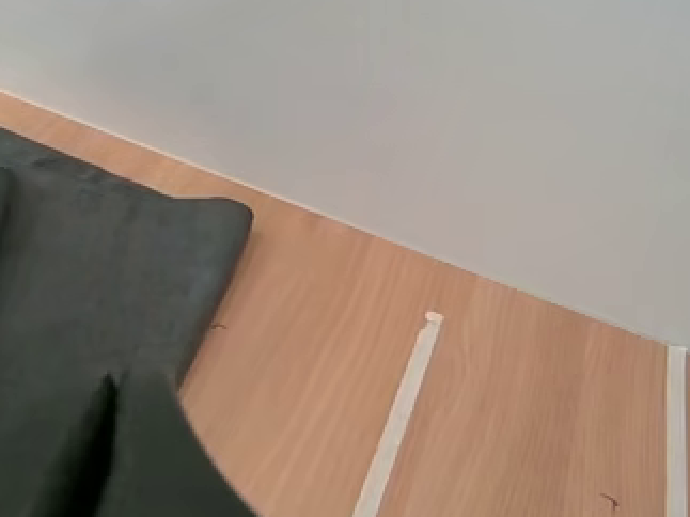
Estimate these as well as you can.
(1) If I drew a straight line from the spot at (13, 71) to the spot at (556, 28), how long would it be, in inches?
Solution: roughly 17.4 in
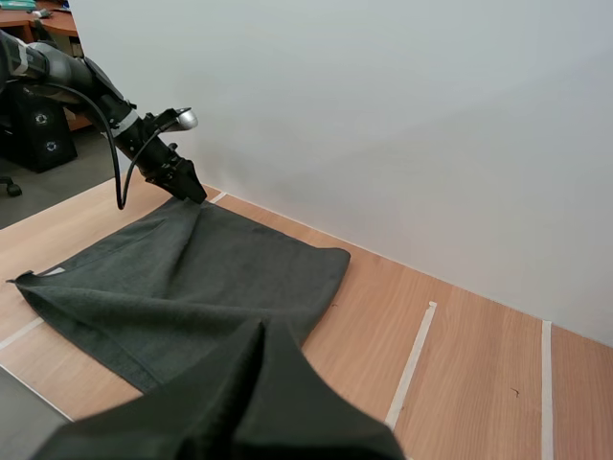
(2) If I drew a straight line from the spot at (467, 74) to the spot at (563, 271), how long would it be, in inches?
Solution: roughly 11.9 in
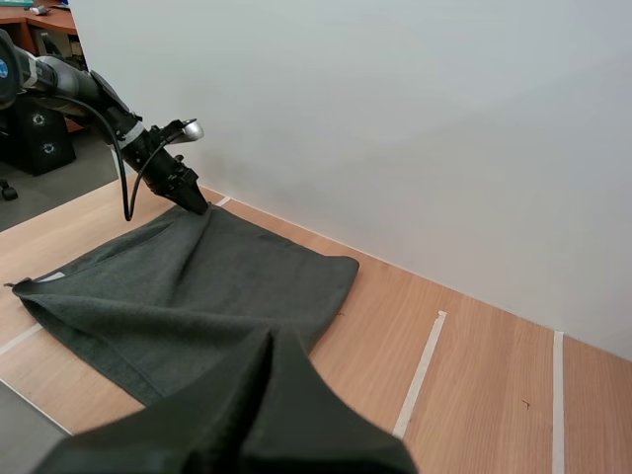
(3) If I drew a straight line from the spot at (371, 148) to the spot at (157, 238), how long would it be, in inches?
Solution: roughly 14.8 in
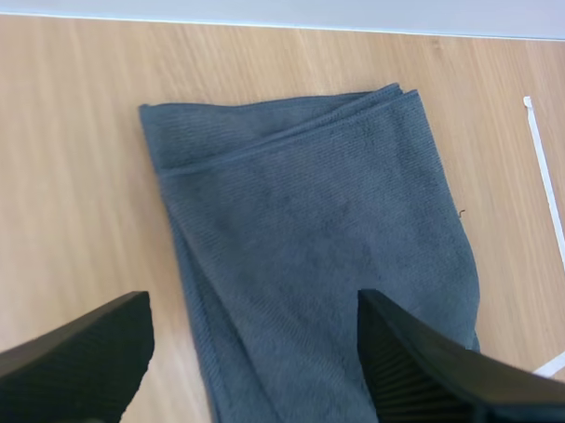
(4) If I drew a straight line from the spot at (270, 98) to the spot at (233, 204), how long would it be, in inches?
Solution: roughly 3.0 in
